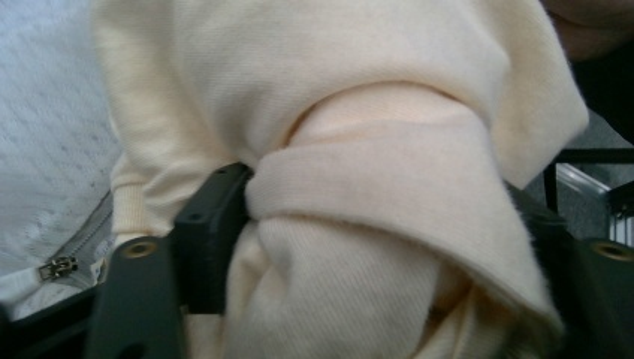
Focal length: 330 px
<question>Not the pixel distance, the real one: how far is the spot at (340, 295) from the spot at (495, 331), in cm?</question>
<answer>Around 3.1 centimeters.</answer>
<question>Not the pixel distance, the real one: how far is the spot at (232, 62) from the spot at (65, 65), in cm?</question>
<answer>Around 14.2 centimeters.</answer>
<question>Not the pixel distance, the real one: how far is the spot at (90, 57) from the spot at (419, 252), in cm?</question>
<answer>Around 19.4 centimeters.</answer>
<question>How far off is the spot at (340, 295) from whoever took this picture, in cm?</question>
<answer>I'd estimate 5.7 centimeters.</answer>
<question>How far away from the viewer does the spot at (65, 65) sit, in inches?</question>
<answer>It's roughly 6.5 inches from the lens.</answer>
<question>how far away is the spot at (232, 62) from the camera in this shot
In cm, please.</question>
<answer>About 8.0 centimeters from the camera.</answer>
